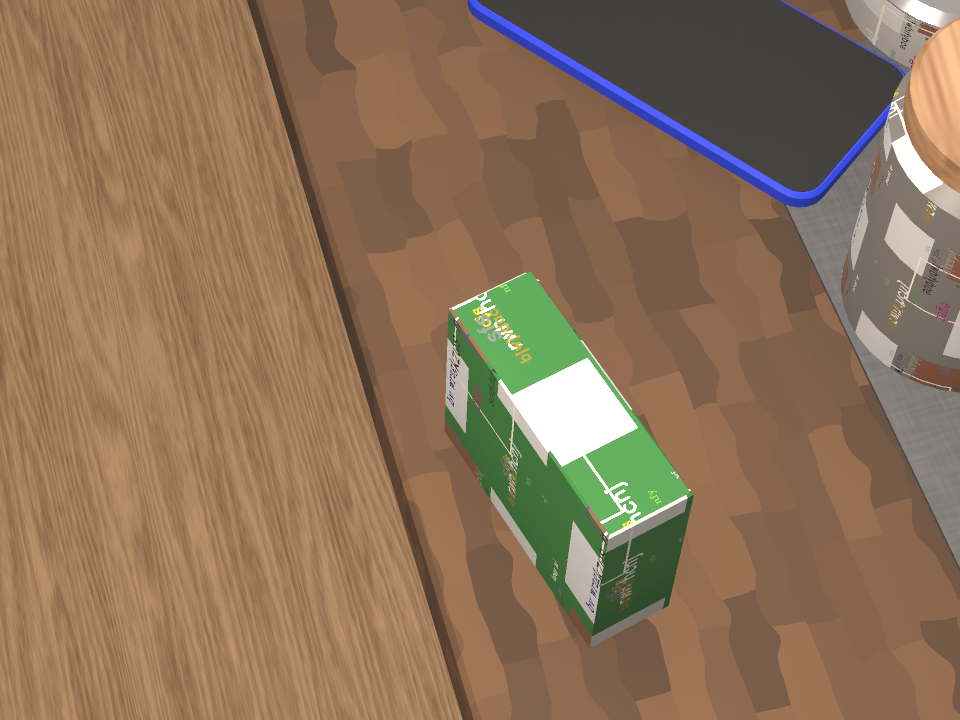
- Which object, pixel (373, 448) or the box @ (563, 458), has more distance to the camera?
- pixel (373, 448)
- Work out how far pixel (659, 571) is from the camera's viewpoint.
- 68.6 centimeters
- Estimate the true distance between the box @ (563, 458) and pixel (373, 448).
- 90.1 centimeters
- What's the spatial distance between pixel (609, 336) and pixel (858, 696)?
- 15.3 centimeters
- Compare pixel (624, 565) with pixel (681, 17): which one is closer to the camera?
- pixel (624, 565)
- the depth at pixel (609, 336)?
- 77.0 centimeters
